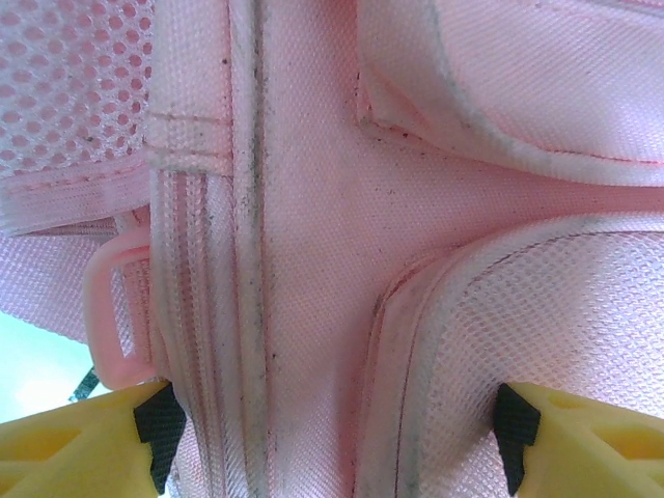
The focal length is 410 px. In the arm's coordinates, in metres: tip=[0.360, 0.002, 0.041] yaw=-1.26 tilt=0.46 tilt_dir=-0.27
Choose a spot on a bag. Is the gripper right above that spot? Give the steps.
Bag: at (347, 285)
Where the gripper would land: (335, 399)
Gap right in the image ≈ 0.002 m
Gap up in the image ≈ 0.027 m
Image right, in the arm's axes = (cos(yaw), sin(yaw)) = (cos(-1.26), sin(-1.26)) = (0.306, -0.952)
Image up, in the arm's axes = (-sin(yaw), cos(yaw)) = (0.952, 0.306)
Move = gap right × image right + gap up × image up = 0.002 × (0.306, -0.952) + 0.027 × (0.952, 0.306) = (0.026, 0.006) m
New position = tip + move = (0.360, 0.002) + (0.026, 0.006) = (0.386, 0.008) m
Distance to move = √(0.026² + 0.006²) = 0.027 m
Lined up (within 0.02 m)? 0.027 ≥ 0.02, so no
